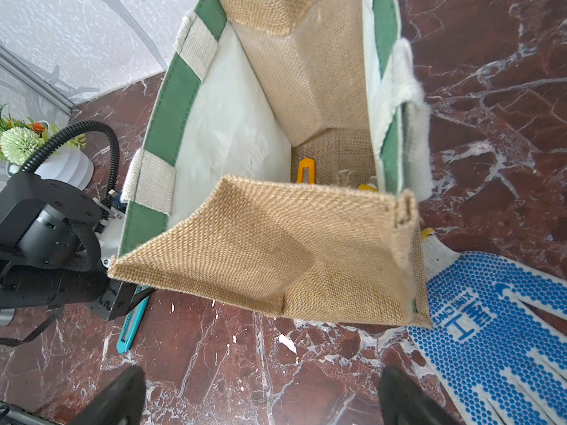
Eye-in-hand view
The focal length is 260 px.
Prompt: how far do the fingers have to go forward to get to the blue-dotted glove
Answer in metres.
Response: About 0.096 meters.

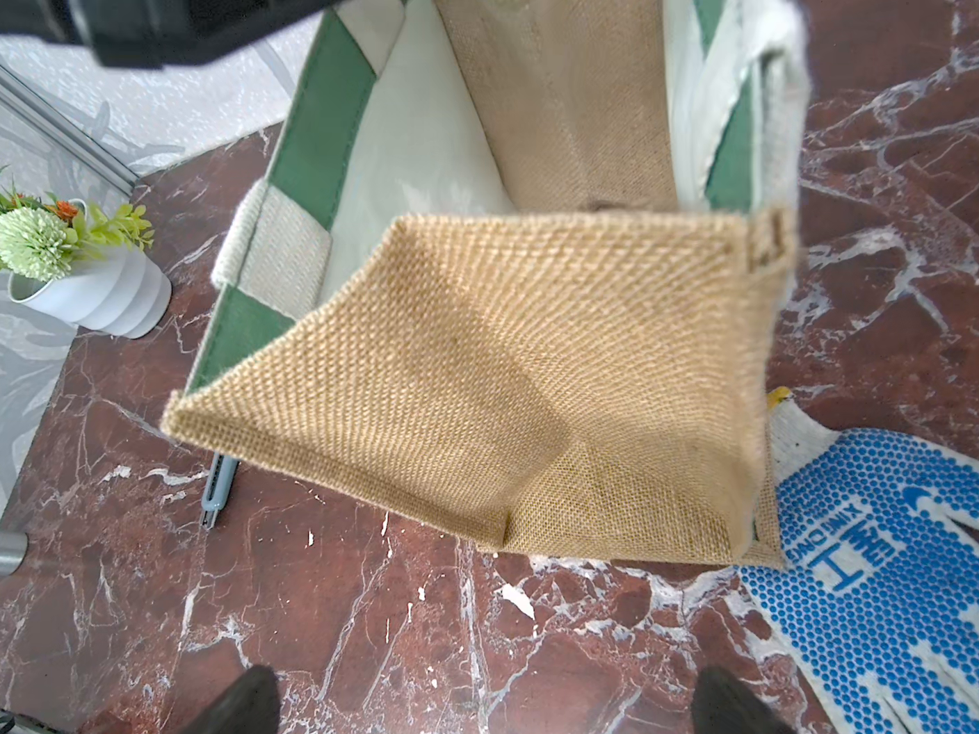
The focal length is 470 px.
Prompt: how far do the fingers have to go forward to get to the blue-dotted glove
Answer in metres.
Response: About 0.096 meters.

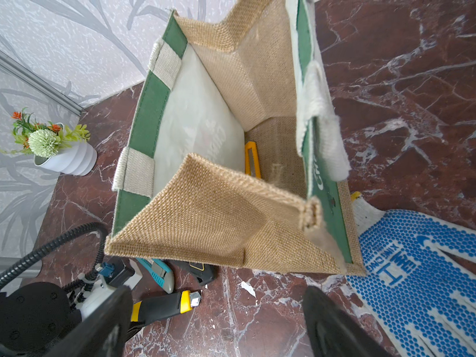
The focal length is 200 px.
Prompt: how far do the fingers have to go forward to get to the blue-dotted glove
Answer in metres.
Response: About 0.072 meters.

